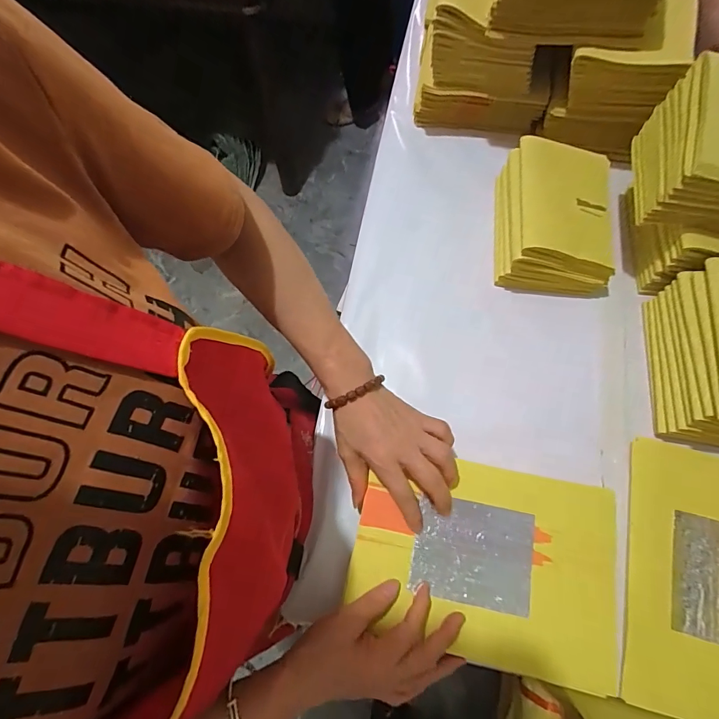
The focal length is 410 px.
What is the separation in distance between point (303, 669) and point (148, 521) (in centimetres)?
21.9

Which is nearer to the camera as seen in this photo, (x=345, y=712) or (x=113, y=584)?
(x=113, y=584)

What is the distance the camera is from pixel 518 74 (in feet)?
1.623

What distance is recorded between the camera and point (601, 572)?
1.173 ft

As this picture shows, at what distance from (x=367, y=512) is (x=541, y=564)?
164 millimetres

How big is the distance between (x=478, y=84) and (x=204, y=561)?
594mm

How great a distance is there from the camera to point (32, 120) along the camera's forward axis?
16.1 centimetres

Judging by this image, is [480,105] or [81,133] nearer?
[81,133]

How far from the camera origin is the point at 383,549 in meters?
0.369

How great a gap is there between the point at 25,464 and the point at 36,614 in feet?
0.173

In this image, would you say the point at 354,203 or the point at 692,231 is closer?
the point at 692,231

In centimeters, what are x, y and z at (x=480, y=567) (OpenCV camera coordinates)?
(10.8, 18.5, 36.4)

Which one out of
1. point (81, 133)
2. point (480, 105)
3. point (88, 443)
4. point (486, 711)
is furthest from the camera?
point (486, 711)

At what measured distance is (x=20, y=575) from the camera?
0.455 ft

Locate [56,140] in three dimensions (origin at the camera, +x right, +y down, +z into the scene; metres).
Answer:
(-0.127, -0.092, 0.172)

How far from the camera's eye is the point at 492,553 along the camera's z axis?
1.204 ft

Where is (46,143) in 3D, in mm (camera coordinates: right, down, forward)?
(-129, -90, 169)

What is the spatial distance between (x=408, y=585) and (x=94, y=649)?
26.6 centimetres

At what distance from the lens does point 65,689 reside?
0.485ft

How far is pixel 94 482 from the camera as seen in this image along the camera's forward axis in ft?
0.523

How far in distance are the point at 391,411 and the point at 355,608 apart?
0.546ft

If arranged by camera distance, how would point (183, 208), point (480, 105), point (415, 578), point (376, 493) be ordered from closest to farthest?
point (183, 208) < point (415, 578) < point (376, 493) < point (480, 105)

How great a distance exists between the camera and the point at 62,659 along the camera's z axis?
14.7 centimetres
